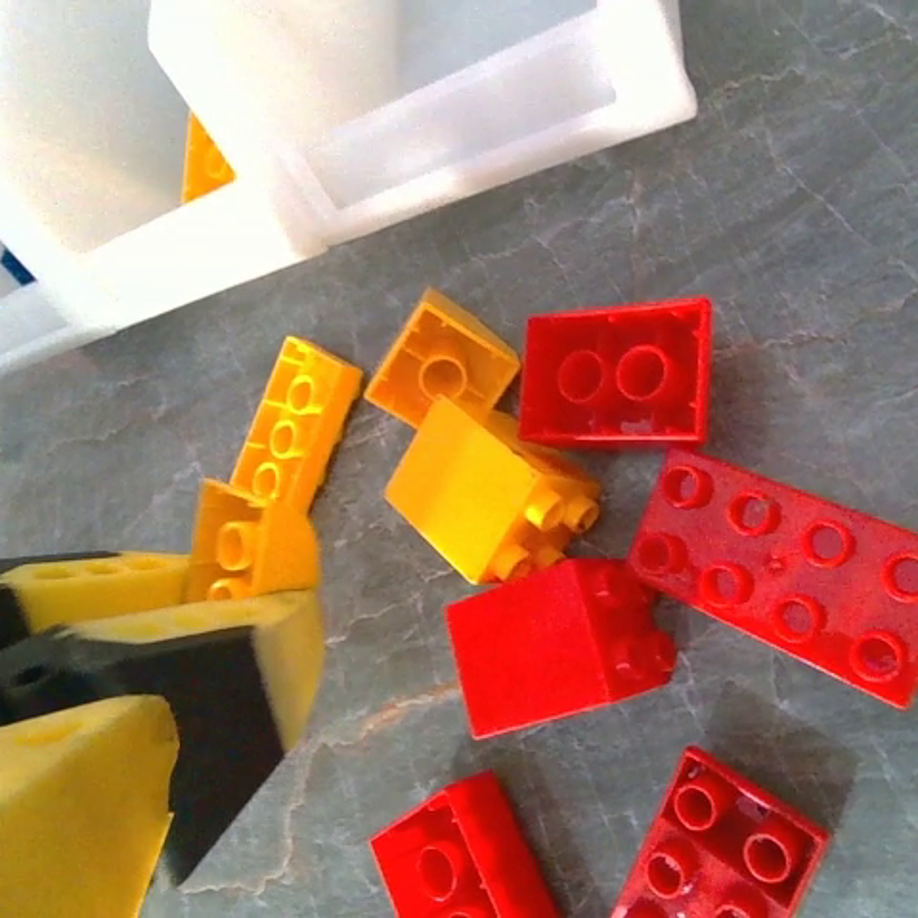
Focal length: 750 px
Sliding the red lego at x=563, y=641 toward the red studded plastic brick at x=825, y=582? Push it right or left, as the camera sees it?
Right.
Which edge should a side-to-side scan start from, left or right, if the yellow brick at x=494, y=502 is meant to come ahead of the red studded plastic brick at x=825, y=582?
Left.
